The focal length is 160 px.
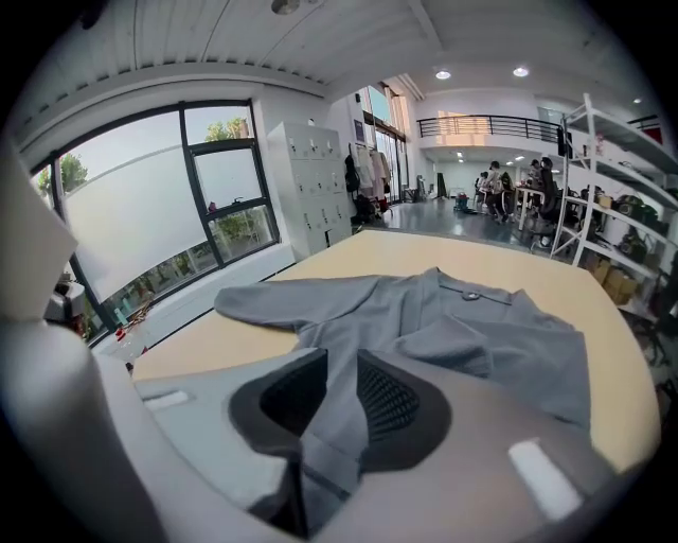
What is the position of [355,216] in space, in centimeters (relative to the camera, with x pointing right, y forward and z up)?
(28.8, 309.7, 112.9)

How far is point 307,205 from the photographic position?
1806 mm

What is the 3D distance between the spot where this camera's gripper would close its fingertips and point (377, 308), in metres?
0.187

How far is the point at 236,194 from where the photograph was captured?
175.3 centimetres

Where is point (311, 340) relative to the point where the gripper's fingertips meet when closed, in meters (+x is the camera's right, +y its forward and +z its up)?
(-0.036, 0.119, -0.048)

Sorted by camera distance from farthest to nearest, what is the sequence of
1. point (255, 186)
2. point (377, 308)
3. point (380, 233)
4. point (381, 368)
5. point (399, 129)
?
point (399, 129), point (255, 186), point (380, 233), point (377, 308), point (381, 368)

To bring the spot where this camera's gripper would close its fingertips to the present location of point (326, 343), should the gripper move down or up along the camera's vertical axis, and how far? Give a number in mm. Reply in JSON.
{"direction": "down", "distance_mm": 50}

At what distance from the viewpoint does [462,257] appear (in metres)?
0.416

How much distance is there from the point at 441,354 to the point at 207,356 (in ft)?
1.225

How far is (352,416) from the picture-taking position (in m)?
0.134

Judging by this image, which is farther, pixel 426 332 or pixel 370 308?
pixel 370 308

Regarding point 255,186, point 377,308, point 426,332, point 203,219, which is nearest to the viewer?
point 426,332

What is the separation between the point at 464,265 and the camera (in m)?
0.373

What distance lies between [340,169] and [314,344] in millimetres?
2418

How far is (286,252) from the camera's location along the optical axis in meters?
2.220

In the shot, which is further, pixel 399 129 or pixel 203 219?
pixel 399 129

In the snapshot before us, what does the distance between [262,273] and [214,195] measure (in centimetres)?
117.3

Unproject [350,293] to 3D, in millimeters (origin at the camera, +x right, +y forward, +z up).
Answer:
(19, 333, -42)

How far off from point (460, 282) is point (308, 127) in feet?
7.323

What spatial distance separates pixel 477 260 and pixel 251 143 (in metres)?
2.647

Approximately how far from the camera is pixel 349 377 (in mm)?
176

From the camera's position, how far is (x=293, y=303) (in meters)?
0.327

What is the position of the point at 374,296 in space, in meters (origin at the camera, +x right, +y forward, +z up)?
(0.066, 0.310, -0.046)

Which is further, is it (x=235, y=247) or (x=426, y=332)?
(x=235, y=247)

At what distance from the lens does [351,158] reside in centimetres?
244.6

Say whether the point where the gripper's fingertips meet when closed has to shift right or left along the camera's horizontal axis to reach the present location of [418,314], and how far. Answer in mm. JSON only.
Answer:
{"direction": "right", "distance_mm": 138}

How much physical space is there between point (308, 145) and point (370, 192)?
5.514ft
